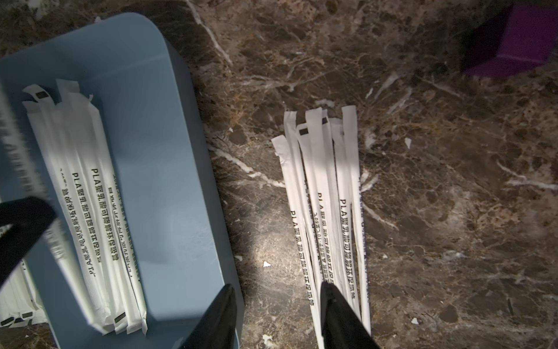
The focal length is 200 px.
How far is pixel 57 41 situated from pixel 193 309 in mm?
244

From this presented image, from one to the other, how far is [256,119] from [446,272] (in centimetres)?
21.2

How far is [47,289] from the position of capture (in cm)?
17.7

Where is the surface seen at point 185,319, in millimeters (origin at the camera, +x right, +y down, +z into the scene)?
(-102, 148, 210)

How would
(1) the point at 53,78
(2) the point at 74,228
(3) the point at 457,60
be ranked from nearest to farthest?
(3) the point at 457,60 → (1) the point at 53,78 → (2) the point at 74,228

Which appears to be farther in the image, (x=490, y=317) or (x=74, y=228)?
(x=74, y=228)

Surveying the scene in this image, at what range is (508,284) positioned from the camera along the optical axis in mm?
171

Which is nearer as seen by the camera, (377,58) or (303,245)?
(377,58)

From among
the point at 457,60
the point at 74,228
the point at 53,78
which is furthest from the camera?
the point at 74,228

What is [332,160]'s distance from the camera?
0.552 ft

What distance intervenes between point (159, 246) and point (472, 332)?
310mm

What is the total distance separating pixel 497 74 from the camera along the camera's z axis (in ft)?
0.479

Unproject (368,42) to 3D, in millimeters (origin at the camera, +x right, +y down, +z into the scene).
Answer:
(70, -96, 158)

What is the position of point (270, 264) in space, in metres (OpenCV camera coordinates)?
(-0.009, 0.084, 0.194)

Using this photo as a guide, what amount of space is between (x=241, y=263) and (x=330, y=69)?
186 mm

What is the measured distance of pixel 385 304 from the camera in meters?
0.186

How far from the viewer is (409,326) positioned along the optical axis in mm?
187

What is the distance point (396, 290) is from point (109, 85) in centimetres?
32.1

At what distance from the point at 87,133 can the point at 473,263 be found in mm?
373

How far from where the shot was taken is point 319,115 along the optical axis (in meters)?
0.164

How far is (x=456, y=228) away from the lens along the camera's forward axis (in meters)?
0.169

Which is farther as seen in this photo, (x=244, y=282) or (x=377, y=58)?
(x=244, y=282)

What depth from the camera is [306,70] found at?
0.166m
